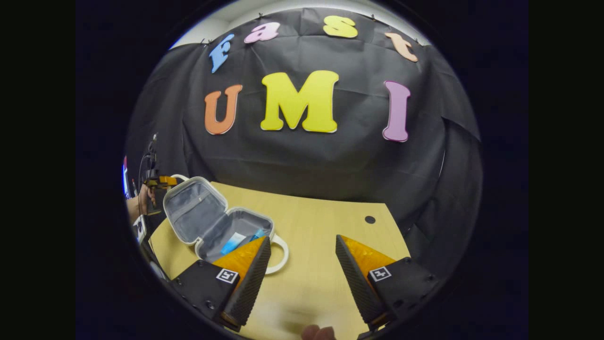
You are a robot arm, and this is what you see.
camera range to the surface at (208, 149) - 83.1 centimetres
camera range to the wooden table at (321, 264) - 39.3 centimetres
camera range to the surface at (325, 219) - 61.7 centimetres
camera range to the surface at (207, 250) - 36.6 centimetres
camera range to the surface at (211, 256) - 35.3 centimetres
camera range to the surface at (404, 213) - 78.1 centimetres
